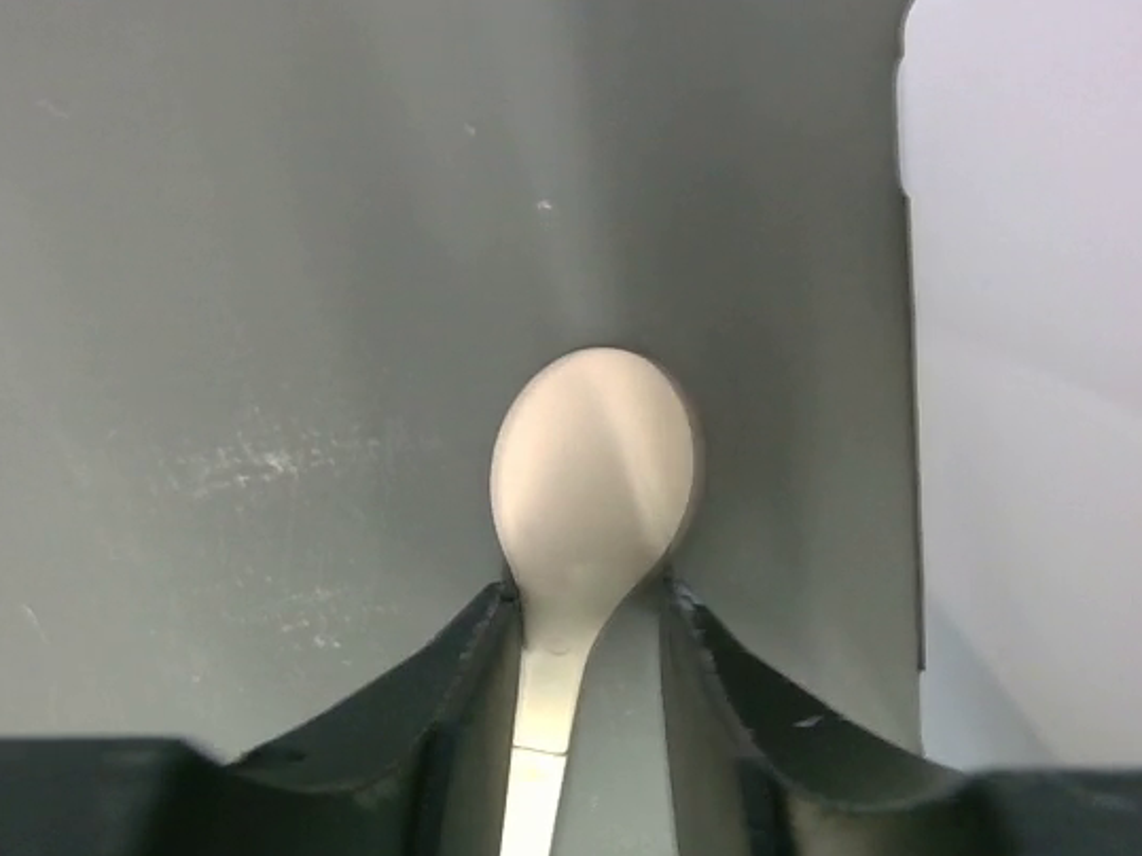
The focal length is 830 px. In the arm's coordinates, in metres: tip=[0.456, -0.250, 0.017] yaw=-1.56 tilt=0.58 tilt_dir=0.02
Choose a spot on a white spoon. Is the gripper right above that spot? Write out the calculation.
White spoon: pixel (596, 446)
Spot straight below the gripper: (586, 601)
Offset right in the image: about 0.002 m
Offset up in the image: about 0.029 m
Image right, in the arm's axes = (cos(yaw), sin(yaw)) = (cos(-1.56), sin(-1.56)) = (0.011, -1.000)
Image up, in the arm's axes = (-sin(yaw), cos(yaw)) = (1.000, 0.011)
Move = offset right * image right + offset up * image up = 0.002 * (0.011, -1.000) + 0.029 * (1.000, 0.011) = (0.029, -0.002) m
New position = tip + move = (0.456, -0.250) + (0.029, -0.002) = (0.485, -0.252) m
Distance to move = sqrt(0.029^2 + (-0.002)^2) = 0.029 m
Lined up (within 0.02 m)? 0.029 >= 0.02, so no
